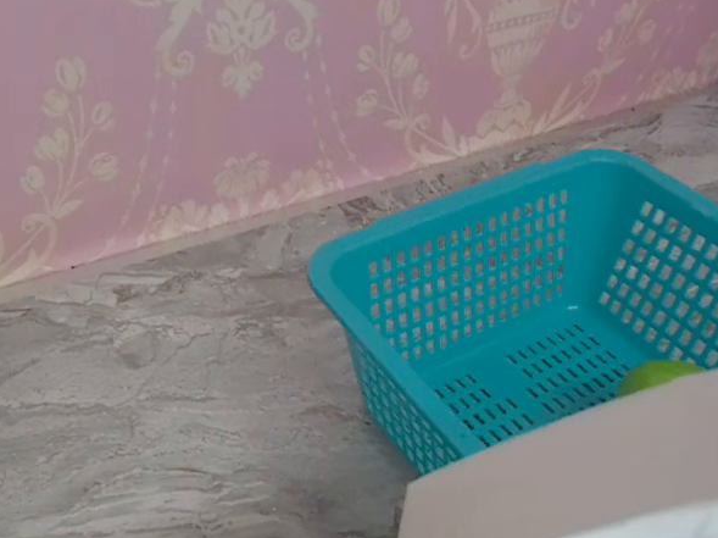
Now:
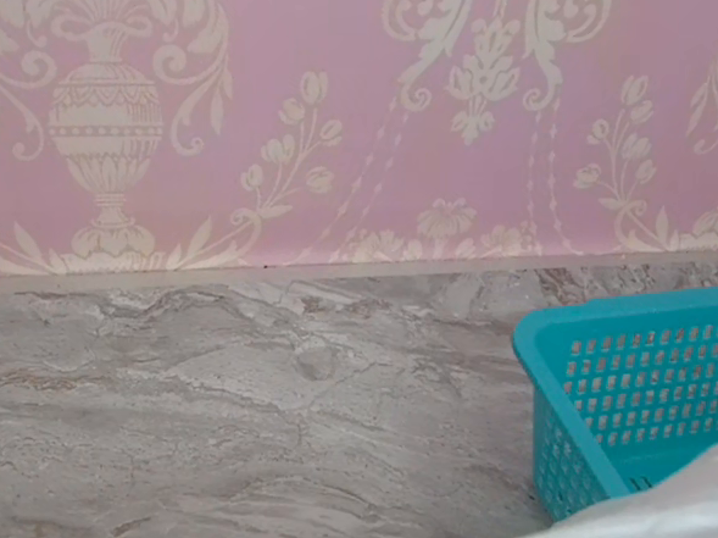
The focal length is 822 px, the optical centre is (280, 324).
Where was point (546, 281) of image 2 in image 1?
[351, 212]
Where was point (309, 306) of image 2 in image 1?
[121, 296]
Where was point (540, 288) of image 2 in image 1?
[346, 221]
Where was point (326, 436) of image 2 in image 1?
[158, 420]
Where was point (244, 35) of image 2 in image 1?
out of view
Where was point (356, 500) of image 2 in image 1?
[198, 475]
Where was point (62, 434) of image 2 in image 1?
out of view
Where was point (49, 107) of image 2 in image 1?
out of view
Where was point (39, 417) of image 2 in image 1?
out of view
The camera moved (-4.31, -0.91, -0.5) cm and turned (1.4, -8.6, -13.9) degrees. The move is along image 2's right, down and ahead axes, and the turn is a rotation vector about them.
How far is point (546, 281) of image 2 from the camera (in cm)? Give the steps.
In image 1: (351, 212)
Lens distortion: small, but non-square pixels can throw off triangulation
Depth by eye ≈ 69.4 cm
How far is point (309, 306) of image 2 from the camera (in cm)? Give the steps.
In image 1: (121, 296)
Lens distortion: small
Without the rotation = (121, 296) rotated by (-1.4, 8.6, 13.9) degrees = (254, 294)
Disparity in x = 254 - 309 = -55 px
Pixels from centre = 254 - 280 = -26 px
Depth = (focal length * move right - pixels from centre * move ahead) / disparity = (822 * (-4.31) - (-26) * (-0.5)) / (-55) = (-3542.82 - 13) / (-55) = -3555.82 / (-55) = 64.7 cm
